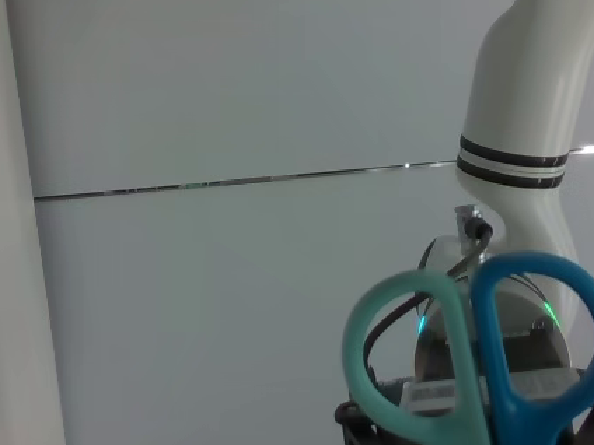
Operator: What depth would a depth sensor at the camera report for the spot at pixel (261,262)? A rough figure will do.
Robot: 31 in.
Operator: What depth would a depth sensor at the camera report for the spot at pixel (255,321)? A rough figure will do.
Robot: 32 in.
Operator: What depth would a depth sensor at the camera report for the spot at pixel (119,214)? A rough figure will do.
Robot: 30 in.
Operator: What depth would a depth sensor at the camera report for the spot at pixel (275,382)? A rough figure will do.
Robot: 32 in.
